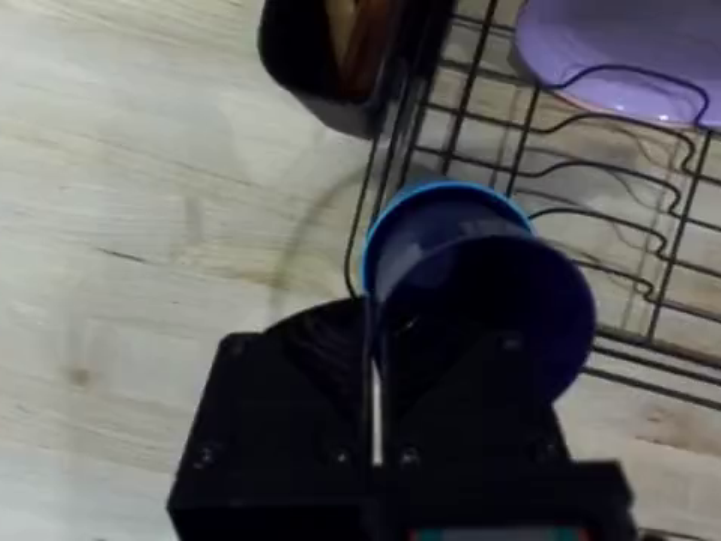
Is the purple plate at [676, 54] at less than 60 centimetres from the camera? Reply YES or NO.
YES.
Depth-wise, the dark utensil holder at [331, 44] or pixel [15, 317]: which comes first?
The dark utensil holder at [331, 44].
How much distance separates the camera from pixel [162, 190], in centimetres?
35.3 centimetres.
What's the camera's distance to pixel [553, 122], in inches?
13.7 inches.
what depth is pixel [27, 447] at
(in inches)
14.5 inches.
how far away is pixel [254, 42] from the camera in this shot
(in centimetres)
34.6 centimetres.
